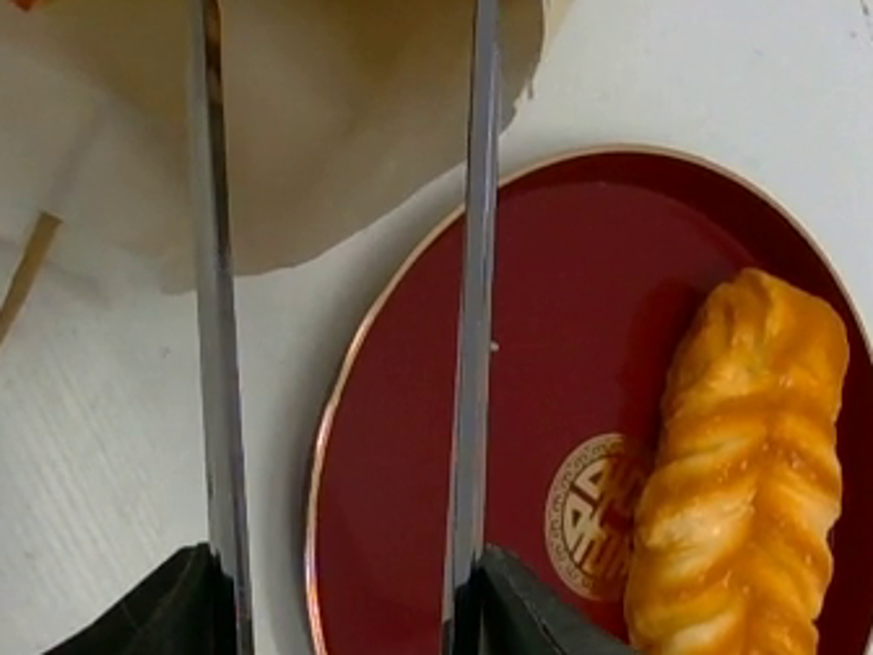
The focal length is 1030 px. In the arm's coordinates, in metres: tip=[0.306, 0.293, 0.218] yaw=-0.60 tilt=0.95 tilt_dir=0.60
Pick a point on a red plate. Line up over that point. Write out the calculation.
Red plate: at (554, 331)
Spot straight below the gripper: (64, 455)
Error right in the picture ≈ 0.193 m
Error up in the picture ≈ 0.045 m
Picture right, in the arm's axes = (cos(yaw), sin(yaw)) = (cos(-0.60), sin(-0.60)) = (0.825, -0.565)
Picture up, in the arm's axes = (-sin(yaw), cos(yaw)) = (0.565, 0.825)
Move = error right · picture right + error up · picture up = 0.193 · (0.825, -0.565) + 0.045 · (0.565, 0.825) = (0.185, -0.072) m
Goal = tip + move = (0.306, 0.293) + (0.185, -0.072) = (0.491, 0.221) m
Length of the move = √(0.185² + (-0.072)²) = 0.199 m
Lined up before the move (within 0.02 m)? 0.199 ≥ 0.02, so no
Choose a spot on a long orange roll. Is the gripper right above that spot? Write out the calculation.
Long orange roll: at (746, 487)
Spot straight below the gripper: (64, 455)
Error right in the picture ≈ 0.266 m
Error up in the picture ≈ -0.018 m
Picture right, in the arm's axes = (cos(yaw), sin(yaw)) = (cos(-0.60), sin(-0.60)) = (0.825, -0.565)
Picture up, in the arm's axes = (-sin(yaw), cos(yaw)) = (0.565, 0.825)
Move = error right · picture right + error up · picture up = 0.266 · (0.825, -0.565) + (-0.018) · (0.565, 0.825) = (0.209, -0.165) m
Goal = tip + move = (0.306, 0.293) + (0.209, -0.165) = (0.515, 0.128) m
Length of the move = √(0.209² + (-0.165)²) = 0.266 m
Lined up (within 0.02 m)? 0.266 ≥ 0.02, so no
